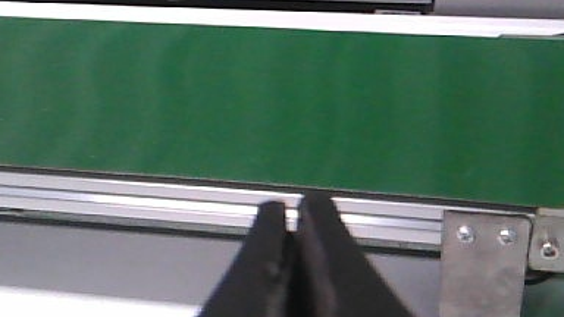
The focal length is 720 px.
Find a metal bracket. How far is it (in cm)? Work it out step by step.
Pixel: (485, 245)
Edge pixels: (442, 273), (524, 279)
Span in the image = √((524 − 442)² + (279 − 273)²) = 82 px
Physical span ≈ 3.3 cm
Distance from the camera = focal length × physical span ÷ span in the image = 720 × 3.3 ÷ 82 = 29.0 cm
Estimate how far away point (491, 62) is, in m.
0.394
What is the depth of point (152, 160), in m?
0.322
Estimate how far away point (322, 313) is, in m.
0.081
